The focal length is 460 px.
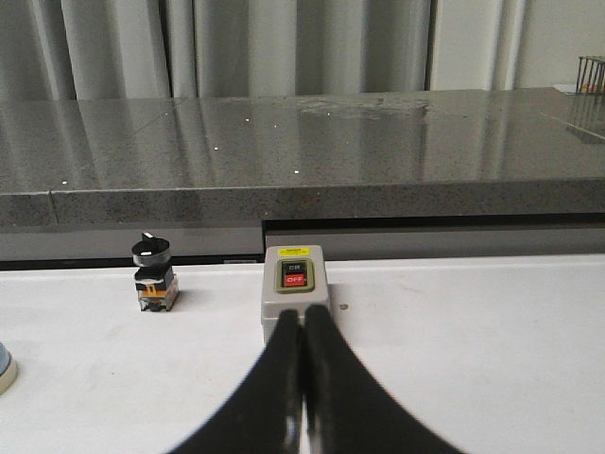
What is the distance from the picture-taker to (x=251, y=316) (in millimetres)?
445

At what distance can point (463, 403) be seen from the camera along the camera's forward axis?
13.45 inches

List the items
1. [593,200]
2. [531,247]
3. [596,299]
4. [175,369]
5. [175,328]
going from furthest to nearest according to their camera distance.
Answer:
[531,247]
[593,200]
[596,299]
[175,328]
[175,369]

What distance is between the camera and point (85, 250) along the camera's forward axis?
0.538 metres

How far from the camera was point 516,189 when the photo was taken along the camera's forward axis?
49.5 cm

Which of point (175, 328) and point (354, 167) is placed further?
point (354, 167)

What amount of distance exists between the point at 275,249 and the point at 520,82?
2.859 ft

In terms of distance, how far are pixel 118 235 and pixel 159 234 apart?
1.79 inches

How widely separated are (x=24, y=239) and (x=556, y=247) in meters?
0.607

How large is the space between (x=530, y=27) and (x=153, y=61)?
81.9cm

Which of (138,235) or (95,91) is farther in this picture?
(95,91)

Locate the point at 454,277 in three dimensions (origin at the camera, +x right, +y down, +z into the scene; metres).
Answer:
(0.165, 0.066, 0.499)

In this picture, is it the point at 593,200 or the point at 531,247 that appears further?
the point at 531,247

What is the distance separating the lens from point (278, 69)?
1.057 meters

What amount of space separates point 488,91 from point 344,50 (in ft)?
1.081

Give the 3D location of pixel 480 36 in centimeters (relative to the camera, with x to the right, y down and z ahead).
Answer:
(39.1, -38.7, 101.3)

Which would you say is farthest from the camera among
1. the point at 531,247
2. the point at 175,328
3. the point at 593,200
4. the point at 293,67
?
the point at 293,67

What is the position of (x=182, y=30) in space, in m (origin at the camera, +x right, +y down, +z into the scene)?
(-0.245, -0.389, 0.984)

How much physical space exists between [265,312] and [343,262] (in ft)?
0.564

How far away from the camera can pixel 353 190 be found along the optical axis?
0.496 meters

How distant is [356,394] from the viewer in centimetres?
7.5

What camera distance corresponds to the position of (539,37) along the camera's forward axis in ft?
3.379

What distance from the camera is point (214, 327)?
429 millimetres
